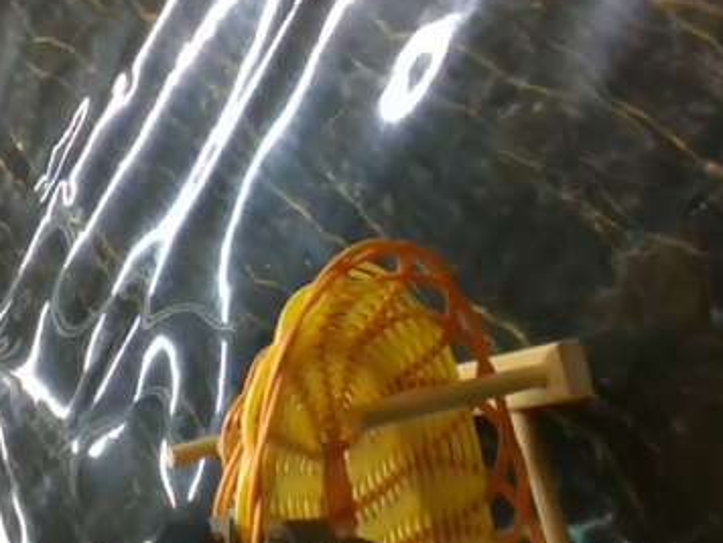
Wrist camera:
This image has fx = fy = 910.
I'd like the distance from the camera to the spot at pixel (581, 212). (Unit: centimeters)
37.8 cm
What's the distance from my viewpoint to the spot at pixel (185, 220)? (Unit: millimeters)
525 mm
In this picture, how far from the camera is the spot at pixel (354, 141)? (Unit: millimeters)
446 mm
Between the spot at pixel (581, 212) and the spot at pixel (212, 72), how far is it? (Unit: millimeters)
227 mm
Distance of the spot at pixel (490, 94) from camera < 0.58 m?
Yes
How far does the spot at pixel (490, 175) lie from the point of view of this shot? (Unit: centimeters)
40.2 cm
